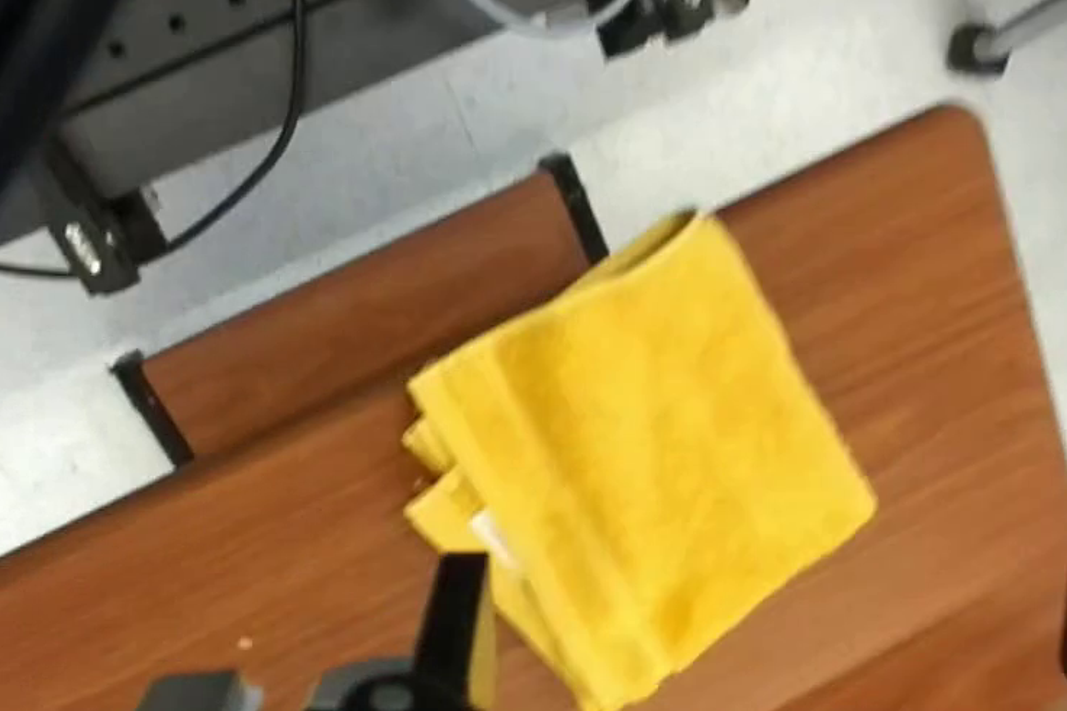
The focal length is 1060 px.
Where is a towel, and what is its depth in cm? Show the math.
Location: (629, 444)
Edges: (530, 313), (725, 631)
Apparent size = √((725 - 530)² + (631 - 313)²) = 373 px
Physical size ≈ 17.2 cm
Distance from the camera = focal length × physical size / apparent size = 1060 × 17.2 / 373 = 48.9 cm
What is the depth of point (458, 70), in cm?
109.9
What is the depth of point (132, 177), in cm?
44.0
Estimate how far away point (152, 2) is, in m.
0.413
